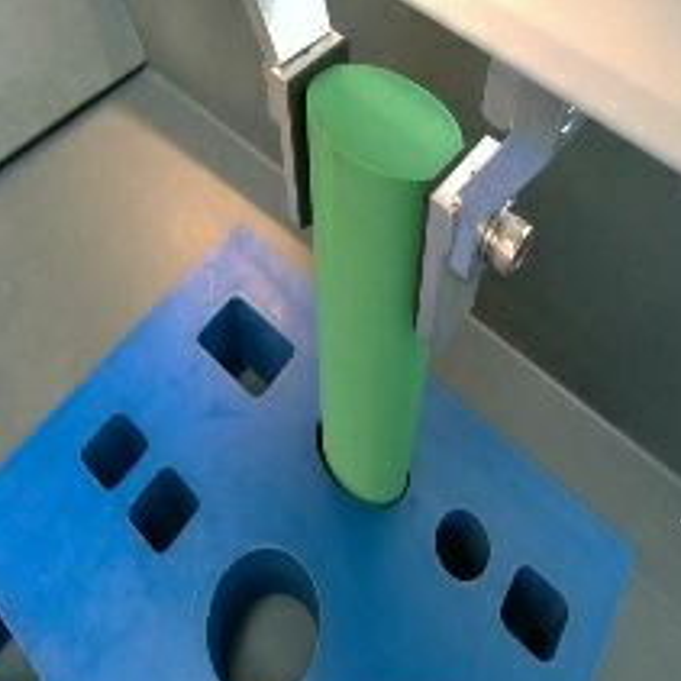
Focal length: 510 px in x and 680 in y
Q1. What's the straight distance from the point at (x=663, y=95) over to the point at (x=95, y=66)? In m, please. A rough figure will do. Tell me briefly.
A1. Straight line: 0.45 metres.

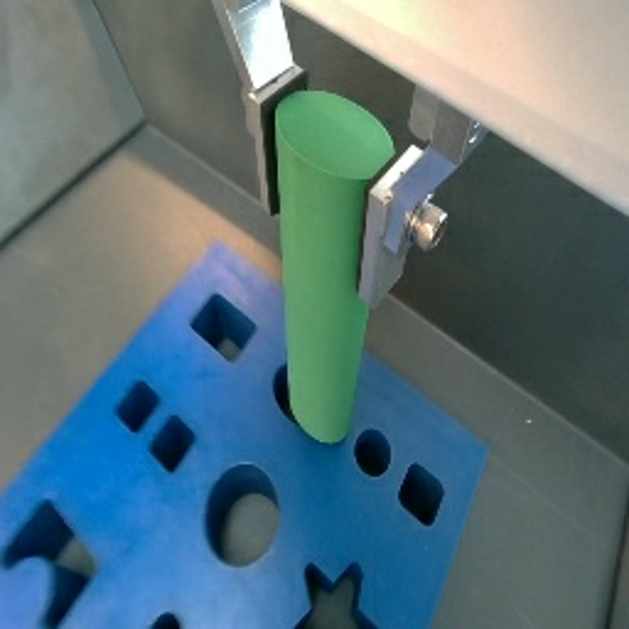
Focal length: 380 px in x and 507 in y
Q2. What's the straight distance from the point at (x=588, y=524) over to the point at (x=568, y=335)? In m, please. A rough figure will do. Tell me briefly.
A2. Straight line: 0.10 metres.

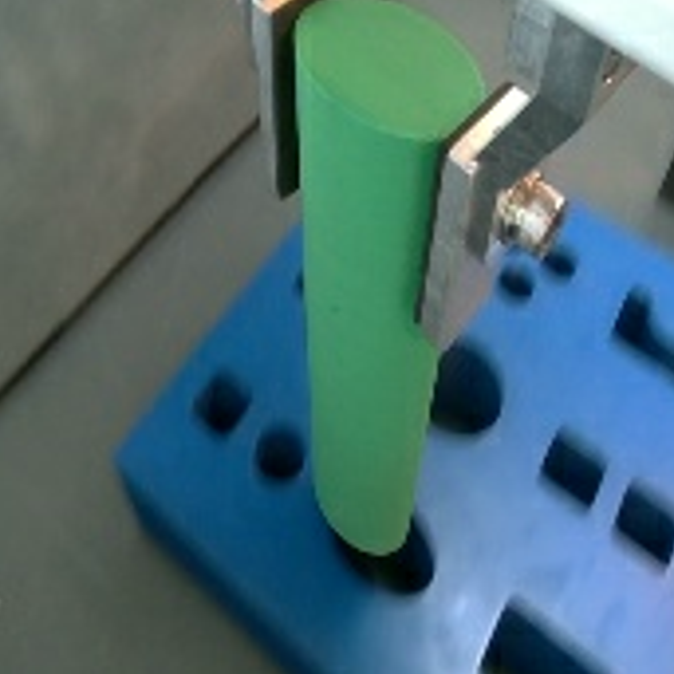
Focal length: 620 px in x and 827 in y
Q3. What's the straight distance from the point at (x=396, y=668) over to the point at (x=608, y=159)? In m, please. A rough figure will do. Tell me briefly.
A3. Straight line: 0.32 metres.

